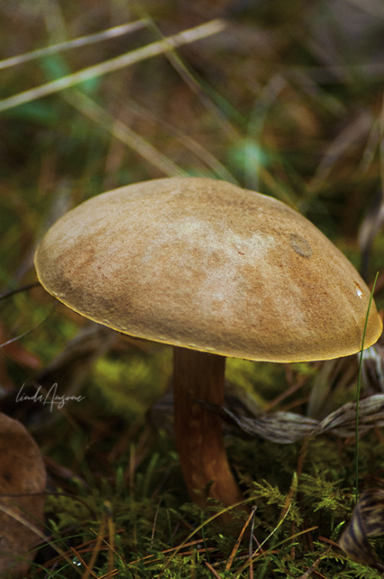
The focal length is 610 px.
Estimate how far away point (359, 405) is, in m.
0.15
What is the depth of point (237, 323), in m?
0.12
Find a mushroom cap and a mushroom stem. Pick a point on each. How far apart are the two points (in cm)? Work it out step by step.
Mushroom cap: at (207, 273), depth ≈ 12.1 cm
Mushroom stem: at (201, 426), depth ≈ 15.3 cm
Offset in the image plane ≈ 3.8 cm
Depth offset = 15.3 - 12.1 = 3.2 cm
Distance = √(offset in the image plane² + depth offset²) = √(3.8² + 3.2²) = 5.0 cm
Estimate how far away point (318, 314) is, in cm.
12.4
